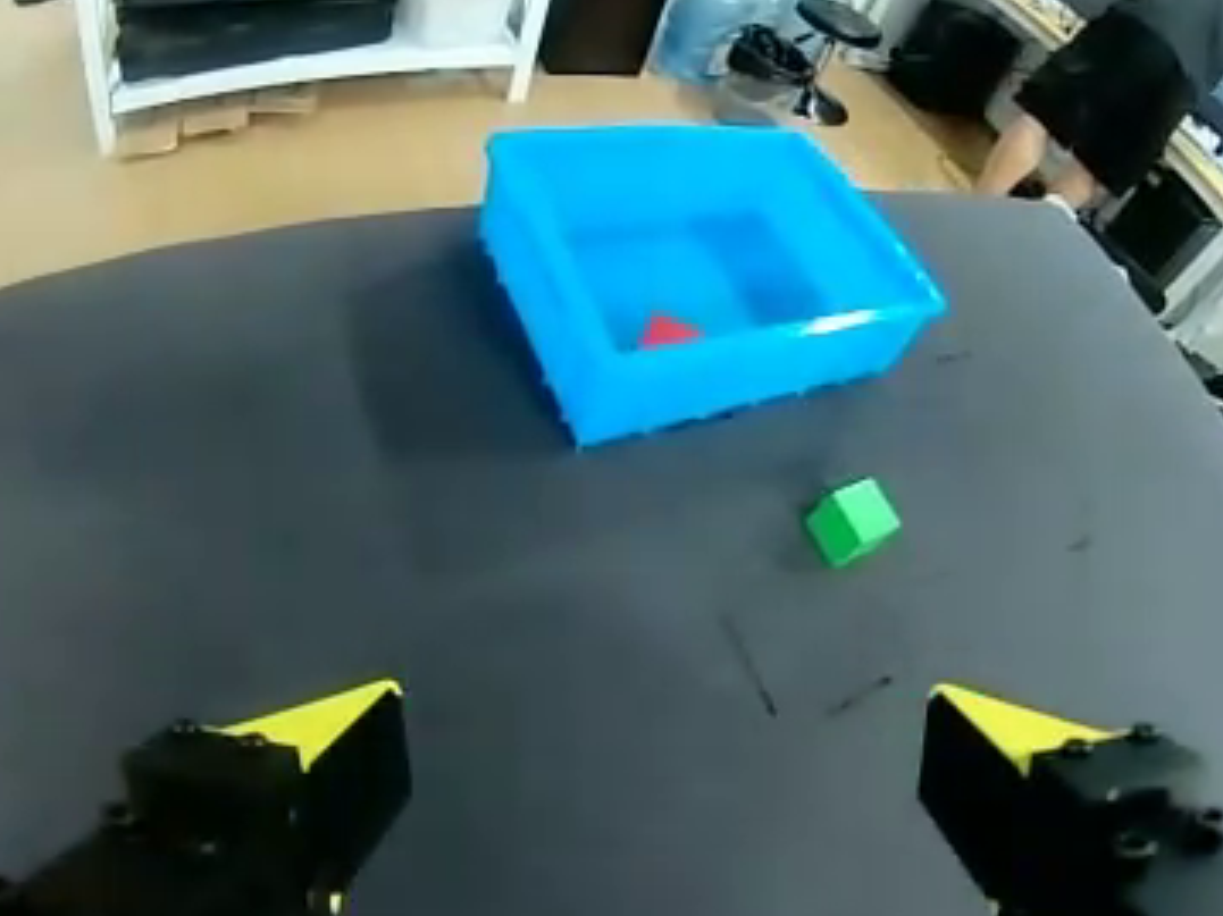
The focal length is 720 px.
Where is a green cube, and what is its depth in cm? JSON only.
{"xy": [853, 519], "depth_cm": 33.4}
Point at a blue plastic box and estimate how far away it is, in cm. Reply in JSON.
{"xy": [717, 229], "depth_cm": 46.9}
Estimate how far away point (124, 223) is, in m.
1.17
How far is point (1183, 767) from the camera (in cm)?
6.3
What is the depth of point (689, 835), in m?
0.25
